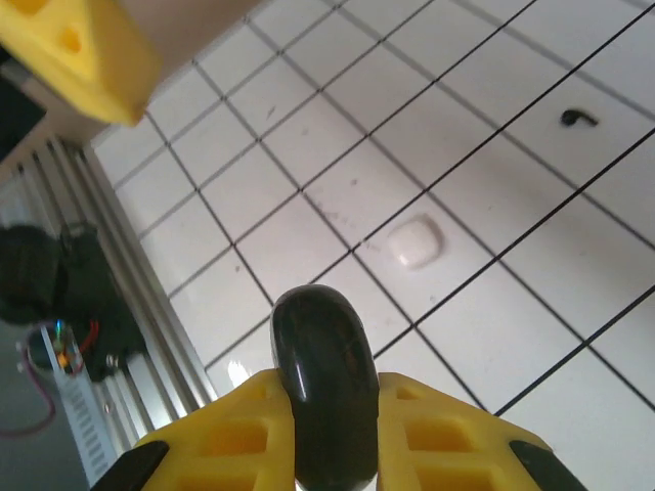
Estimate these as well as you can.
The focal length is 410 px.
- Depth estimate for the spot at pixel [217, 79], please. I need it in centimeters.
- The spot at pixel [217, 79] sits about 57.3 cm away.
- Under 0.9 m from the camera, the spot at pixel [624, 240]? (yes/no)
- Yes
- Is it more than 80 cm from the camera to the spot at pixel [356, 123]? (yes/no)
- No
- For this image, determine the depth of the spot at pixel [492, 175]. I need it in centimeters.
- Somewhere near 40.6 cm.
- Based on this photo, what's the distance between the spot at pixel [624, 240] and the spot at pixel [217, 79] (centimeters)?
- Best guess: 52.8 cm.
